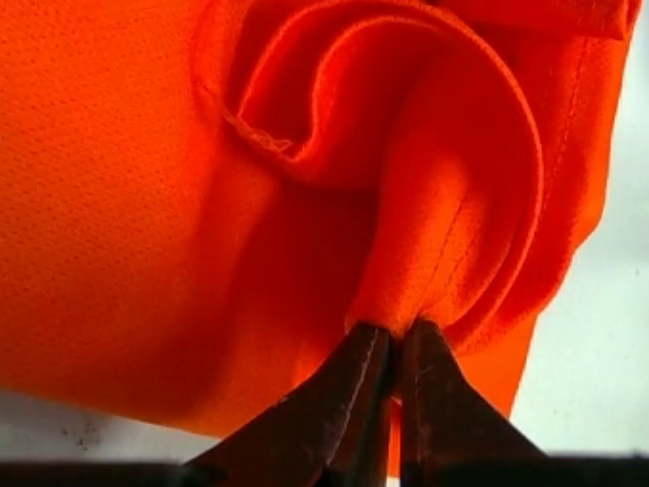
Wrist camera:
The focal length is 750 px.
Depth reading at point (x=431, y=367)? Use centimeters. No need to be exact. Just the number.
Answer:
11
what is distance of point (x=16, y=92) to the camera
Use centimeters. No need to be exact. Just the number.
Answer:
12
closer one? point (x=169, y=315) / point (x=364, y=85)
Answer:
point (x=169, y=315)
